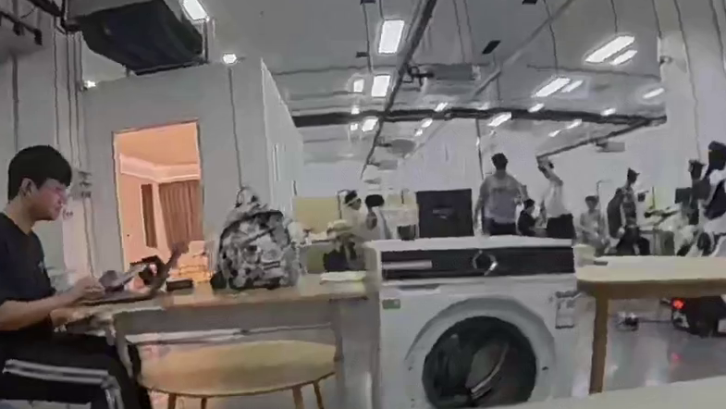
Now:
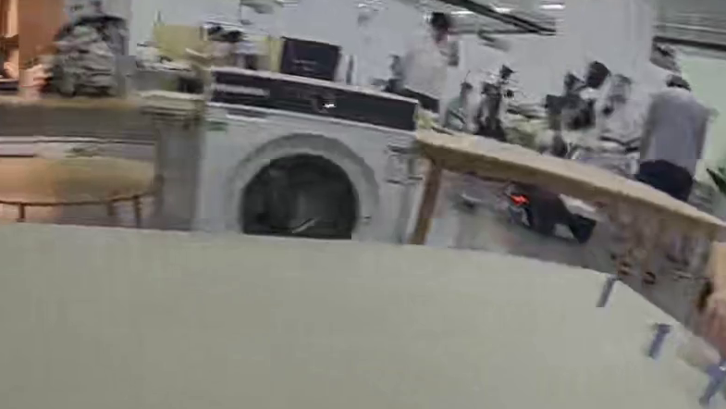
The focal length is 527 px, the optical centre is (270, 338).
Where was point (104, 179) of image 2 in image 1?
[286, 364]
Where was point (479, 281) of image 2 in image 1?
out of view
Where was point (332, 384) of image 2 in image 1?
out of view
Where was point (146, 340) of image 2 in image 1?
out of view
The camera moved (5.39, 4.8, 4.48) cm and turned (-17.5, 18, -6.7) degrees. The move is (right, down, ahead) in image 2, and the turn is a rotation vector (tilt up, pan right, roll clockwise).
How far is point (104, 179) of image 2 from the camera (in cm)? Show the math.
In image 1: (286, 364)
Lens distortion: too large to triangulate
Estimated depth ~ 164.7 cm
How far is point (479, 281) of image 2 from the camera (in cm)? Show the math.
In image 1: out of view, so can't triangulate
Estimated depth ~ 87.6 cm
